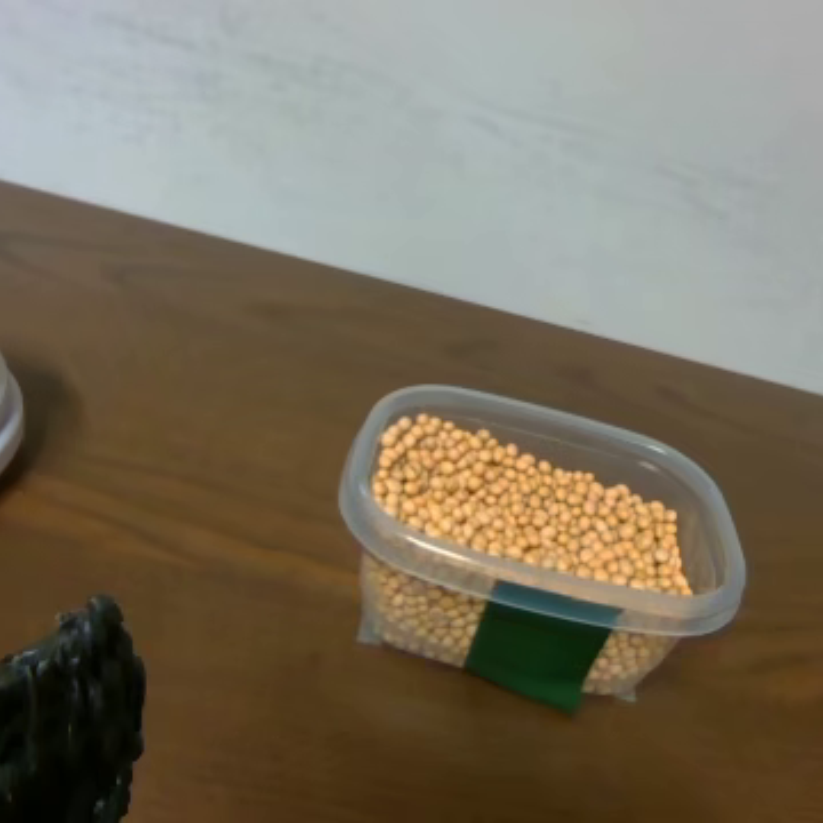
Input: After a 300mm push forward along its pointing axis, is the end effector still shy of the container near (419, 568)?
Output: no
Input: On which side, left or right, of the fingers is the container near (419, 568)?
Output: left
